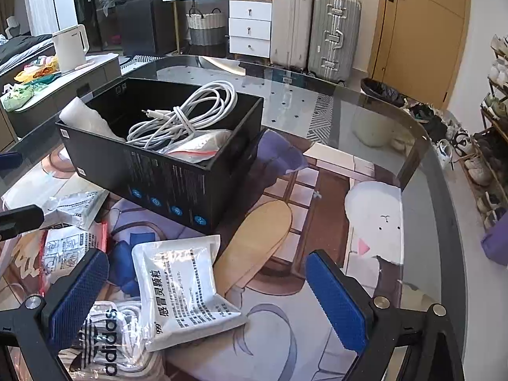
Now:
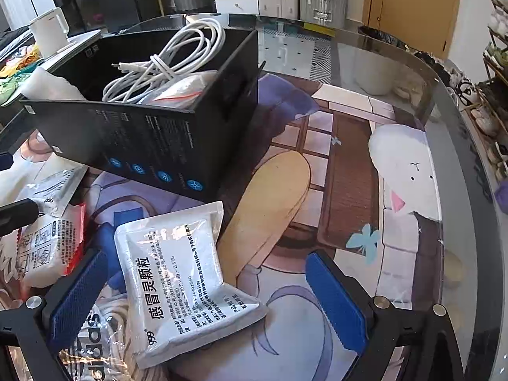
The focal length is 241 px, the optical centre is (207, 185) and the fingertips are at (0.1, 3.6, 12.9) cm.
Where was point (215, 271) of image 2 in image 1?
[210, 285]
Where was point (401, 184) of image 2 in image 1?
[369, 232]
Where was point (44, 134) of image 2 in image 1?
[73, 157]
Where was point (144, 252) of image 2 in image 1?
[156, 267]
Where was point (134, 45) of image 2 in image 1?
[157, 90]
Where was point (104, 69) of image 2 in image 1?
[130, 108]
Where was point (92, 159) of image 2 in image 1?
[114, 186]
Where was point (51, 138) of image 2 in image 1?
[78, 162]
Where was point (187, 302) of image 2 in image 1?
[186, 307]
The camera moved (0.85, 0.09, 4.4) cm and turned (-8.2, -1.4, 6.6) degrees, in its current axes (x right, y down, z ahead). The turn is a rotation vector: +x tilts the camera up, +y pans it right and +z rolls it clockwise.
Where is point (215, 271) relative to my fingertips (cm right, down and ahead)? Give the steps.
Match in image 1: (210, 285)
Lens distortion: too large to triangulate
Depth ≈ 11.1 cm
Right of the camera ≈ 0.4 cm
Down from the camera ≈ 4.2 cm
From the fingertips = (right, down, depth) - fingertips = (0.4, 4.2, 11.1) - (0.1, 3.6, 12.9) = (0.3, 0.6, -1.8) cm
If I closed now, would that point be between the fingertips? yes
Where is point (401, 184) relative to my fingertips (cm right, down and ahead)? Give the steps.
Match in image 1: (369, 232)
Lens distortion: too large to triangulate
Depth ≈ 14.6 cm
Right of the camera ≈ 15.5 cm
Down from the camera ≈ -0.1 cm
From the fingertips = (right, down, depth) - fingertips = (15.5, -0.1, 14.6) - (0.1, 3.6, 12.9) = (15.4, -3.7, 1.7) cm
If I closed now, would that point be between the fingertips? no
